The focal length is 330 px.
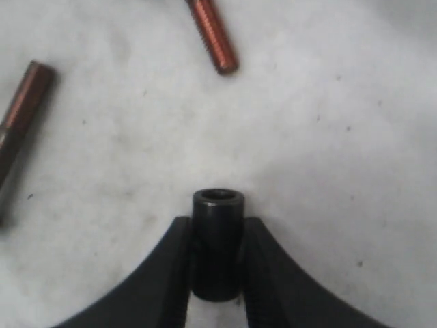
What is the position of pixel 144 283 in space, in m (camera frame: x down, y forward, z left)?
(0.030, 0.075, 0.016)

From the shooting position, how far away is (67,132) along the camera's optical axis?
132 mm

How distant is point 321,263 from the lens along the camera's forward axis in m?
0.127

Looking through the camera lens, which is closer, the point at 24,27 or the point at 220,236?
the point at 220,236

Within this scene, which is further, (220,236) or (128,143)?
(128,143)

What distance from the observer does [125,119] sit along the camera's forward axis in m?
0.130

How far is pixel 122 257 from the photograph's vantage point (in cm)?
13.3

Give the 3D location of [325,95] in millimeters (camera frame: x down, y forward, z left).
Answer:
(-20, 124, -39)

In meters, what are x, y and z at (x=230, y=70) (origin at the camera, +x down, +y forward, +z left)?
(-0.028, 0.121, -0.005)

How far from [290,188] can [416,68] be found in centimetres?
6.2

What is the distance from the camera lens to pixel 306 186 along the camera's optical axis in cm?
12.6

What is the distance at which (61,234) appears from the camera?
0.134 m

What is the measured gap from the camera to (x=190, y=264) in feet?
0.361

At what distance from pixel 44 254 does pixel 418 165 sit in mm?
147

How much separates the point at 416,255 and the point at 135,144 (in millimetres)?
113

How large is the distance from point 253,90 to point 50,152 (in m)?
0.083

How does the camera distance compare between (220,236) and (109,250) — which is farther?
(109,250)

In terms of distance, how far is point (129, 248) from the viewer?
13.3cm

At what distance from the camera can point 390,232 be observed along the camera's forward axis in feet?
0.409

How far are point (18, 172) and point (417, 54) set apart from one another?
15.7 cm

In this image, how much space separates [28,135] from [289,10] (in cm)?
11.1
